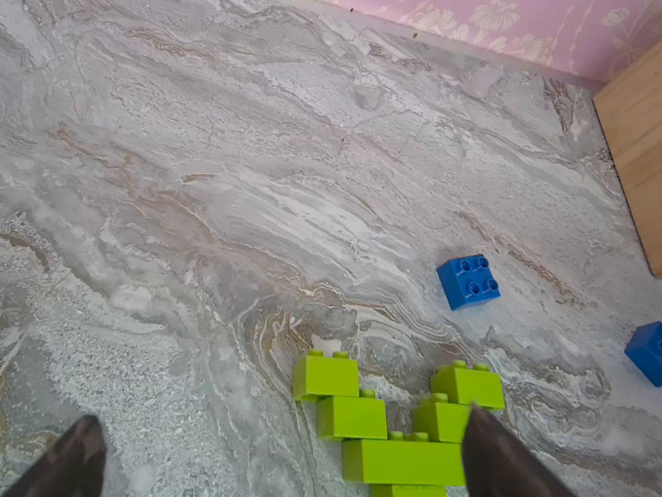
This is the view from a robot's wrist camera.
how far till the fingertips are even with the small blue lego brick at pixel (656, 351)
0.178 m
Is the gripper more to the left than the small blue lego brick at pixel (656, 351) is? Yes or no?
yes
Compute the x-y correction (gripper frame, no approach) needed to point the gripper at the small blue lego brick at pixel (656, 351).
right by 0.279 m; down by 0.167 m
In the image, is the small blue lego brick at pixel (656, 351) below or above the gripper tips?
above
